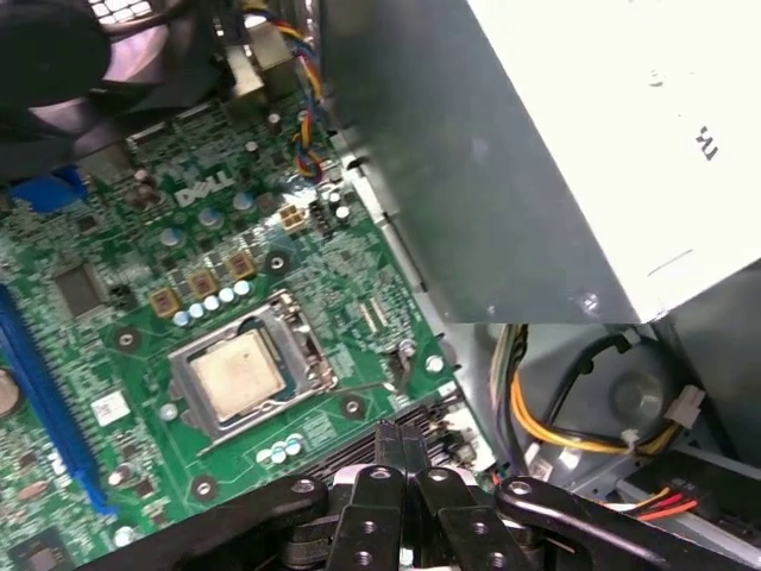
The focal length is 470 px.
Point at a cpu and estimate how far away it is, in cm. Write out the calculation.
Position in the image: (239, 372)
Endpoints: (204, 392), (270, 356)
Apparent size = √((270 - 204)² + (392 - 356)²) = 75 px
Actual size ≈ 3.3 cm
Depth = focal length · actual size / apparent size = 470 · 3.3 / 75 = 20.7 cm
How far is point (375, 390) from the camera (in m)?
0.221
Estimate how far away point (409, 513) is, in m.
0.110
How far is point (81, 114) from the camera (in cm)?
16.2
